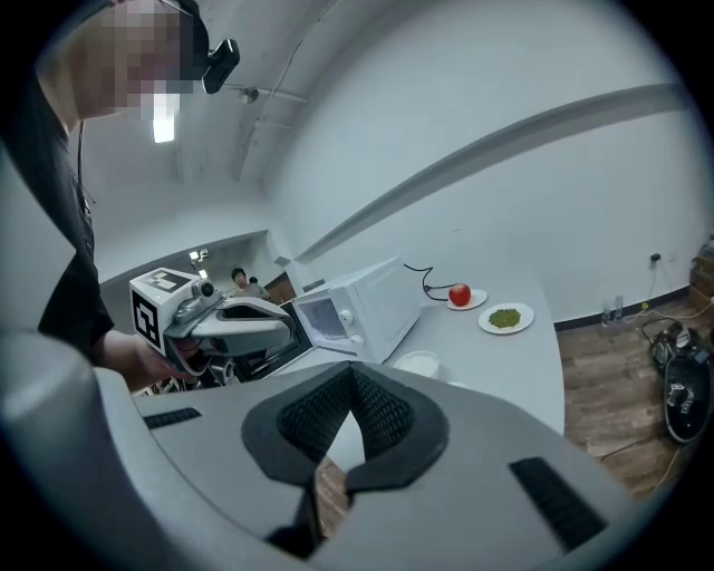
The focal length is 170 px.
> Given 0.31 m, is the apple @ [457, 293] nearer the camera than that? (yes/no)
no
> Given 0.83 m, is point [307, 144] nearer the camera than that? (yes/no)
no
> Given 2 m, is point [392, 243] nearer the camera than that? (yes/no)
yes
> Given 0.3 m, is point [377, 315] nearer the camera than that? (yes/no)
no
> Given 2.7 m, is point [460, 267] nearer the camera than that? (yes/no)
yes
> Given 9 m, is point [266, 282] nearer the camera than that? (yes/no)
yes
